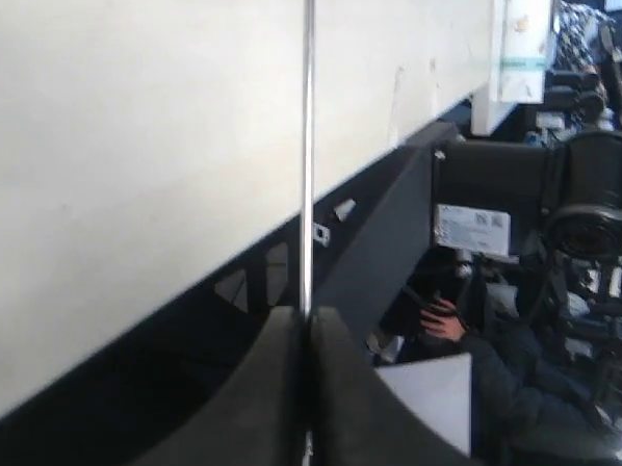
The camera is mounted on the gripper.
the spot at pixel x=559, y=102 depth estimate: 51 inches.
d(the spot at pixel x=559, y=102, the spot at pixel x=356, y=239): 44 inches.
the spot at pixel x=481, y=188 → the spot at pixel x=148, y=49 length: 13 inches.
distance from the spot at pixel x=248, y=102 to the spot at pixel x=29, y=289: 5 inches.
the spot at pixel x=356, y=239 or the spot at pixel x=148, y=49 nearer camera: The spot at pixel x=148, y=49.
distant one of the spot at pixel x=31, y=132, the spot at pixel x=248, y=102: The spot at pixel x=248, y=102.
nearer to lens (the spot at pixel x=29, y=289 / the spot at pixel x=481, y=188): The spot at pixel x=29, y=289.
